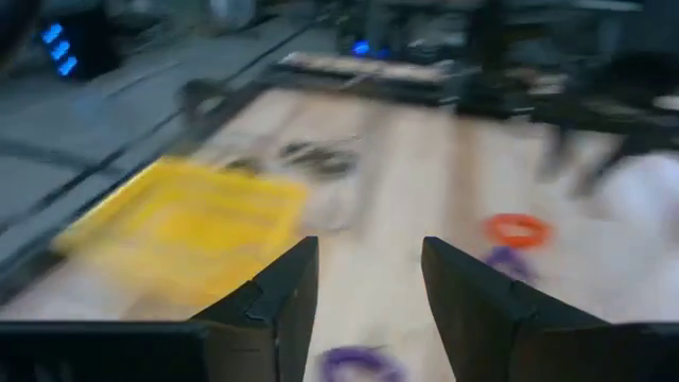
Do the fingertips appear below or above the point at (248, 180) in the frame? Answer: below
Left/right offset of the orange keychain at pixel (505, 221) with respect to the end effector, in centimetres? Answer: right by 15.6 centimetres
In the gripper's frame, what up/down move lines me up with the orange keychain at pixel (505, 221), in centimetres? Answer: down by 9.0 centimetres
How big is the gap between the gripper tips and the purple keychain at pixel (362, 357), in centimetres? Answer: approx. 16.2 centimetres
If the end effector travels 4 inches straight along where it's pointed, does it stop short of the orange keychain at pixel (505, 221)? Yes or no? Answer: yes
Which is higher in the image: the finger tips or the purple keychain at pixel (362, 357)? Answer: the finger tips
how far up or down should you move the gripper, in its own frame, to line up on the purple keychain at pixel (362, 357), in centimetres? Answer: down by 13.4 centimetres
